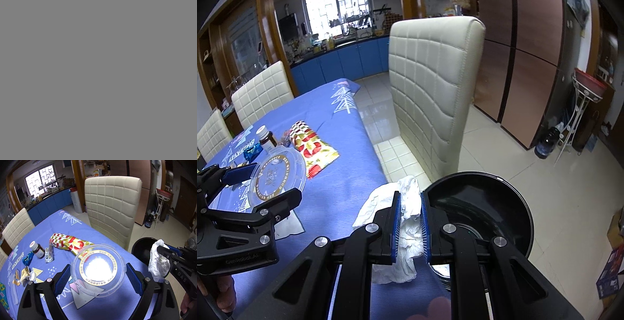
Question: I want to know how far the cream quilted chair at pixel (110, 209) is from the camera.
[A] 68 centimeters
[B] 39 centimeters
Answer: [B]

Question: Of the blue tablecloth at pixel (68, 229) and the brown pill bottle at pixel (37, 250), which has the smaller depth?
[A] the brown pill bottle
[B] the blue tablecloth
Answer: [A]

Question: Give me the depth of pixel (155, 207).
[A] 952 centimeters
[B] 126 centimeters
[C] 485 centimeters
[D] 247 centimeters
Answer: [B]

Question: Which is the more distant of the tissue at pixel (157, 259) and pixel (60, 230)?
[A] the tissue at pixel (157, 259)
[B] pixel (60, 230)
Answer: [B]

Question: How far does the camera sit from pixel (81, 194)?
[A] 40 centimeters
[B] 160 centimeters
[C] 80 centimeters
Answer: [B]

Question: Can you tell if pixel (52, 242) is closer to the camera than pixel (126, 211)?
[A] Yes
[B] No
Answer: [A]

